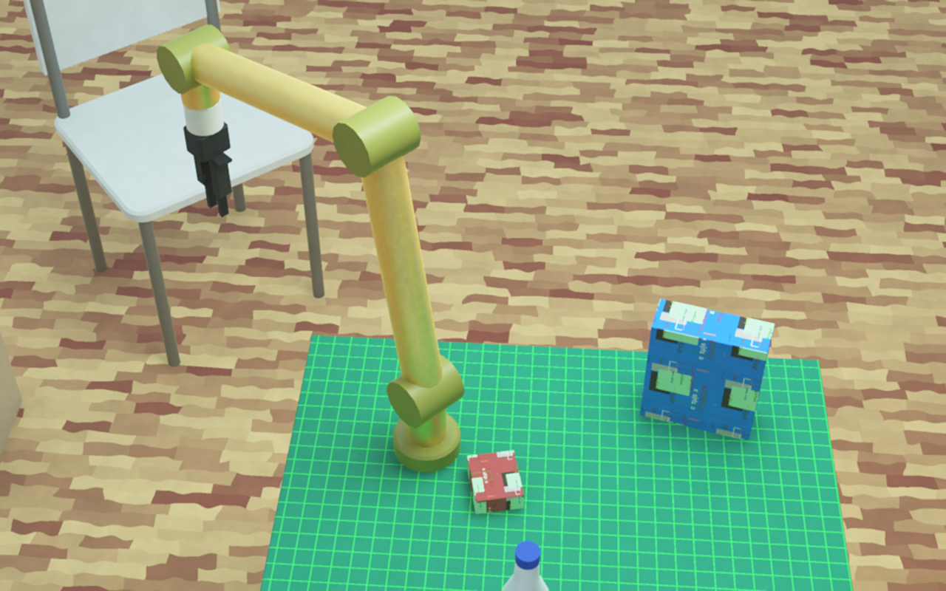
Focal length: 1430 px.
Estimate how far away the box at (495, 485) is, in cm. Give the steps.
Actual size: about 8.7 cm
Opposite edges: (491, 453), (499, 510)
Apparent size = sqrt((499 - 491)^2 + (510 - 453)^2) = 58 px
Distance from the camera = focal length * actual size / apparent size = 1430 * 8.7 / 58 = 214.5 cm
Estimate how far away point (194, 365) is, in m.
3.216
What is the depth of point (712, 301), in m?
3.370
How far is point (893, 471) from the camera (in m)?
3.006
